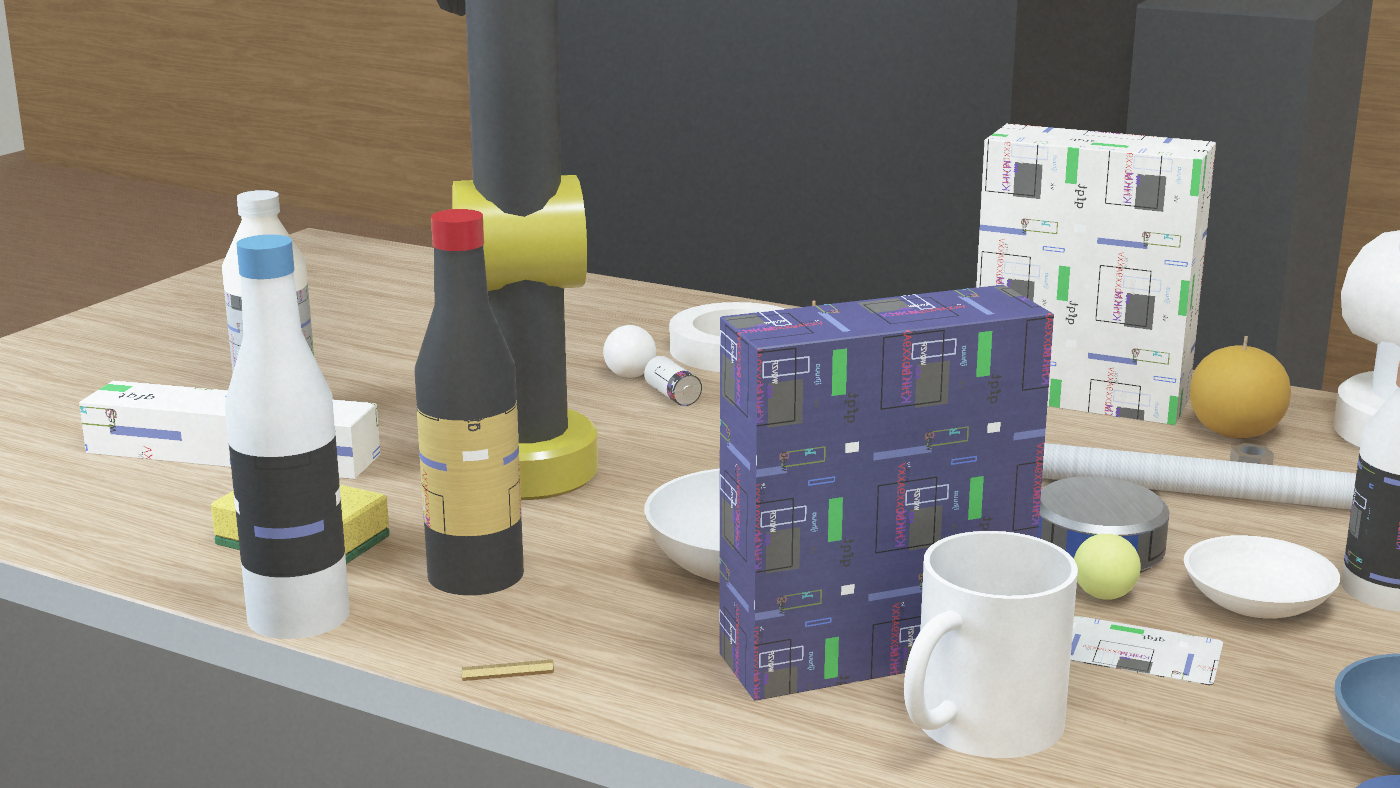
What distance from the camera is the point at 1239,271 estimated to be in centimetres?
235.8

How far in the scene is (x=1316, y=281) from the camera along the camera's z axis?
8.477ft

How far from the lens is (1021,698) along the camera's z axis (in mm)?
895

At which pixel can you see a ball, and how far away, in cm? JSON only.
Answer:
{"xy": [629, 351], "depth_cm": 140.9}

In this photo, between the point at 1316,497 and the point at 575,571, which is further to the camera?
the point at 1316,497

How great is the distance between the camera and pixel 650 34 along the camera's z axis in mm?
2113

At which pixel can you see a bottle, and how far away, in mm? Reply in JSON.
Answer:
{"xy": [283, 457], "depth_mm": 987}

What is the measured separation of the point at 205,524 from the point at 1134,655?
1.982 feet

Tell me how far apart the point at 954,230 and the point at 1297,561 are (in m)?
0.968

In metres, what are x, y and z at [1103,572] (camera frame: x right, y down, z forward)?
(0.240, 0.106, 1.049)

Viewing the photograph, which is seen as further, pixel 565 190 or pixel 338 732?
pixel 565 190

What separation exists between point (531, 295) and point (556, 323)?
3.1 cm

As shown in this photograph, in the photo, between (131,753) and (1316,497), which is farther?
(1316,497)

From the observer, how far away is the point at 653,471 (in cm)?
125.6

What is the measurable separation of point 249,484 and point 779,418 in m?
0.311

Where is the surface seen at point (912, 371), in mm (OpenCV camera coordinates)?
(111, -12, 922)

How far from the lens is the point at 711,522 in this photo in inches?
45.21

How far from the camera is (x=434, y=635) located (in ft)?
3.381

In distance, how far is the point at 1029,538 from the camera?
3.080 ft
